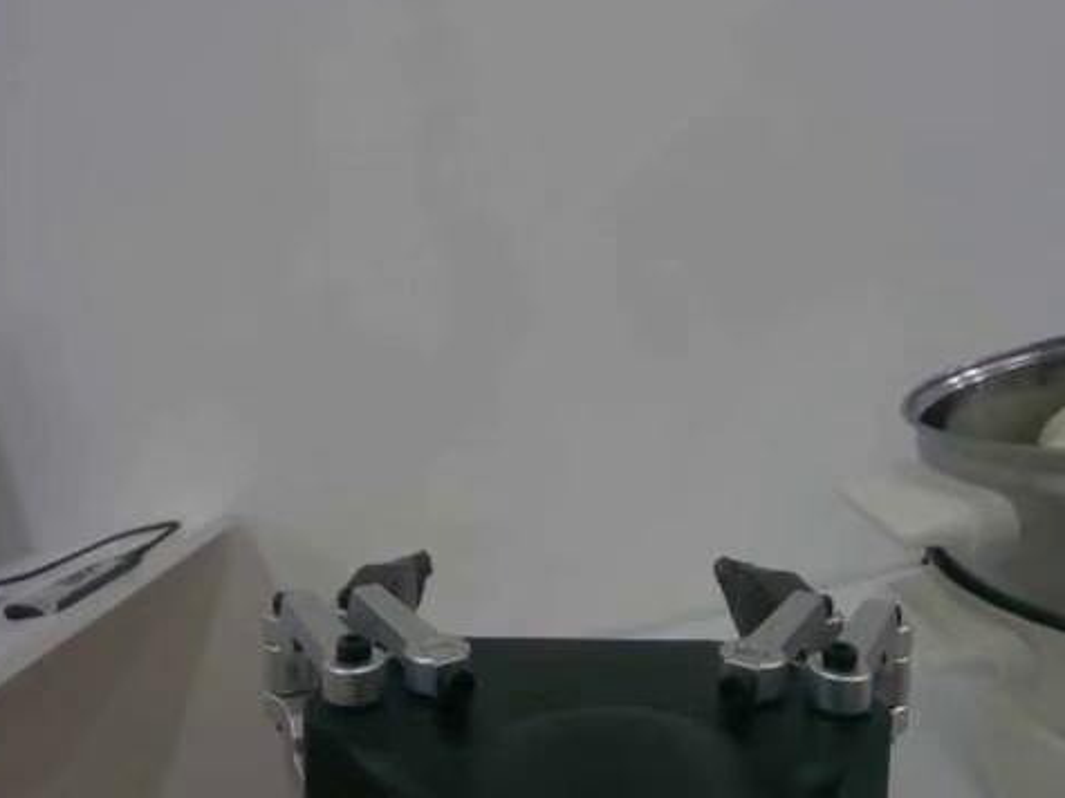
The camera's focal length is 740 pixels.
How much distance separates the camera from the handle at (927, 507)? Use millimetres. The depth is 315 millimetres.
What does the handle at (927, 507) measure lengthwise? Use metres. close to 0.078 metres
